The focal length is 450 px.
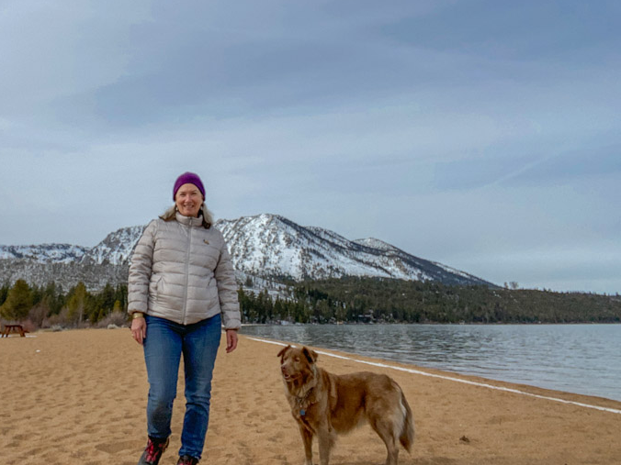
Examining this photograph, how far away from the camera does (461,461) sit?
512 cm

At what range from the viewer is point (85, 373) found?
1243 cm

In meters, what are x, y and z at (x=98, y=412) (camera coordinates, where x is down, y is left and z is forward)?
(2.94, 3.46, 7.41)

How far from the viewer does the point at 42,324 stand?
74167 millimetres

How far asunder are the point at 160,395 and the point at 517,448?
4631 mm

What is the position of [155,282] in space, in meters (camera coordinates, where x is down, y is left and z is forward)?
(0.42, 1.28, 3.74)

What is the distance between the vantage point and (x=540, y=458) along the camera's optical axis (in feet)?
17.5

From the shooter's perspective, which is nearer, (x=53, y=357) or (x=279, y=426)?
(x=279, y=426)

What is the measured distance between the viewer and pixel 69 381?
35.7 feet

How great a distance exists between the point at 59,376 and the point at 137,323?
10.1 meters

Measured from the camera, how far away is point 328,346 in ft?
121

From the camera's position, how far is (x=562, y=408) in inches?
361

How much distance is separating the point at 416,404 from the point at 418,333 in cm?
6750

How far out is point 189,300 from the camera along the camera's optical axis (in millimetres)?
3716

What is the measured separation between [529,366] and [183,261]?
2337cm

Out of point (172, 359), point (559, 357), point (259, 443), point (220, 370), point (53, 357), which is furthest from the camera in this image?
point (559, 357)

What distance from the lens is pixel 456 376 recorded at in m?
14.9

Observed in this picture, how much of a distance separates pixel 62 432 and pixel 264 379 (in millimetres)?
6747

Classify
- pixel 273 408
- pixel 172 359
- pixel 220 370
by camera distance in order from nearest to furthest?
pixel 172 359 → pixel 273 408 → pixel 220 370

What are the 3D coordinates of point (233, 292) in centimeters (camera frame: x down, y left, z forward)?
(54, 70, 411)

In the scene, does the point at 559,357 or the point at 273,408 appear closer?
the point at 273,408

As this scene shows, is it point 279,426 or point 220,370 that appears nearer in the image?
point 279,426

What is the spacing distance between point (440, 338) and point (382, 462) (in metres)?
52.0
